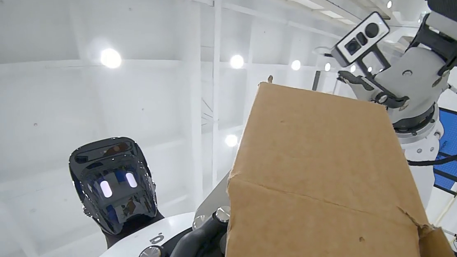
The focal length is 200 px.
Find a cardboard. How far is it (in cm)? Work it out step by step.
Pixel: (328, 211)
Opposite edges: (227, 187), (425, 225)
Apparent size = √((425 − 227)² + (225 − 187)²) = 202 px
True size ≈ 7.1 cm
Depth = focal length × true size / apparent size = 200 × 7.1 / 202 = 7.0 cm
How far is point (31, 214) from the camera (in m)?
3.13
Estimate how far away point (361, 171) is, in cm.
7.7
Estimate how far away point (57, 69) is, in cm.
263.3
